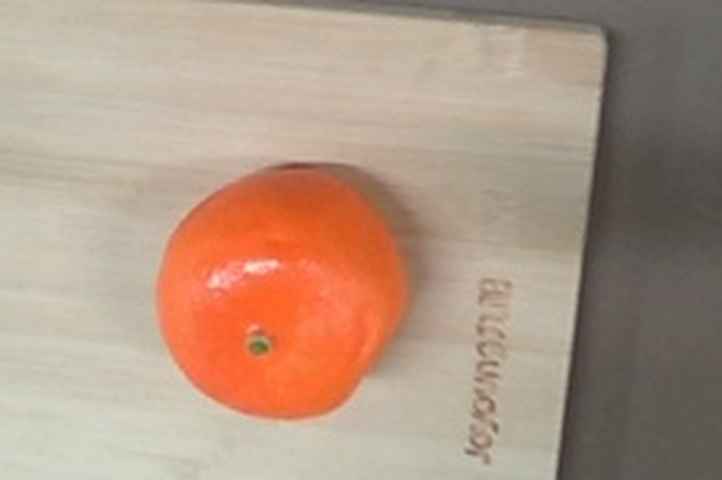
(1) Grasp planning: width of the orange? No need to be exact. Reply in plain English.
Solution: It measures about 0.07 metres.
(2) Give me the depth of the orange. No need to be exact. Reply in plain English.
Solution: 0.35 metres, roughly.
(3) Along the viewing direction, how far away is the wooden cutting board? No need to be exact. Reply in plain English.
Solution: About 0.45 metres.
